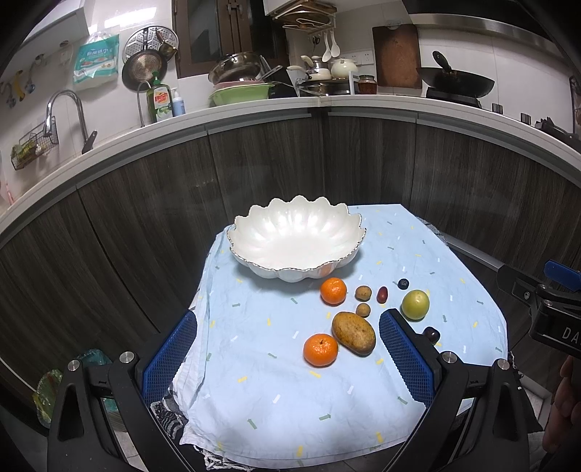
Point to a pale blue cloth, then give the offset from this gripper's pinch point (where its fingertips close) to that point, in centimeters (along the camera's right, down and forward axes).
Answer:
[276, 396], offset (-1.3, 15.6, 11.0)

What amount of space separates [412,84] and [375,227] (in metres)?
0.88

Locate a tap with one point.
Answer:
(82, 123)

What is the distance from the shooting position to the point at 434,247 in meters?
0.44

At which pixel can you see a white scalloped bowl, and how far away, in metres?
[296,241], 0.516 metres

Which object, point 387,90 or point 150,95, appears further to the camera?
point 387,90

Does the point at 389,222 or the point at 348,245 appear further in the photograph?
the point at 389,222

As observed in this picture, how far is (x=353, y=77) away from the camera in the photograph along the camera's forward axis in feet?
2.82

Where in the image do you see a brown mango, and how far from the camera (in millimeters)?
(353, 332), 279 millimeters

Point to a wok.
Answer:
[456, 82]

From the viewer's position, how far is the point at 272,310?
366mm

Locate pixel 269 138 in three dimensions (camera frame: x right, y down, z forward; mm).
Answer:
(-56, -353, 661)

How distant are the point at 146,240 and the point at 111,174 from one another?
0.22 meters

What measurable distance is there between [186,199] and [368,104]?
0.61m

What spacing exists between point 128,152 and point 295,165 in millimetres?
559

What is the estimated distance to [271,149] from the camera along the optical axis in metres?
0.68

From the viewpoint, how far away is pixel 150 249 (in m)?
0.56

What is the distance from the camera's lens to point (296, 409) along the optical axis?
0.22 metres

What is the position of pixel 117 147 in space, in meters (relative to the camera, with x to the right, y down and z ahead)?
(-0.410, -0.242, 0.382)

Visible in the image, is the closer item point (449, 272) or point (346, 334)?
point (346, 334)

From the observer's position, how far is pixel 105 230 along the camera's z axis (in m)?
0.45

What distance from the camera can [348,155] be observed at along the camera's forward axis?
0.73m

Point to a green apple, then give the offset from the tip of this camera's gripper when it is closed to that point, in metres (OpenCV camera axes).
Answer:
[415, 304], offset (0.196, 0.052, 0.162)
